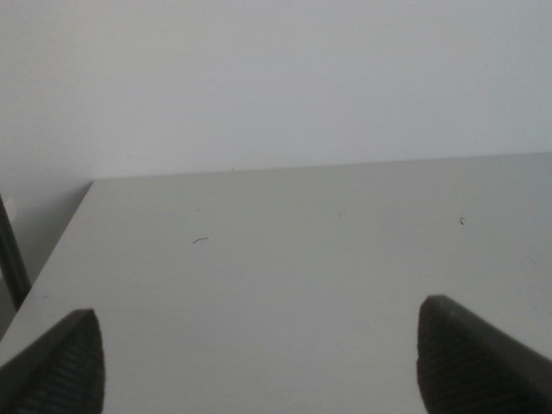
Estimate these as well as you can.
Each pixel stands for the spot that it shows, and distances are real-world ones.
Query: Please compute the straight-line distance between point [449, 317] and point [409, 397]. No need to be exact.
Result: 0.25 metres
Query: Please compute the straight-line distance between point [86, 390] and point [432, 359]. No need to be exact.
Result: 0.07 metres
Query: Please compute the straight-line distance between point [276, 52] and point [424, 252]. No need to be exact.
Result: 0.27 metres
Query: How far does the camera sit from point [409, 397]? No need to be exact.
Result: 0.33 metres
Query: What's the z-distance of point [535, 55] from the camera? No need to be exact.
Result: 0.60 metres
Query: Point [449, 317] — depth? No need to be exact.
Result: 0.10 metres
Query: Depth comparison between point [432, 359] and point [424, 252]: which is farther?
Result: Point [424, 252]
Query: camera to point [276, 52] longer than camera to point [86, 390]? (yes/no)
Result: Yes
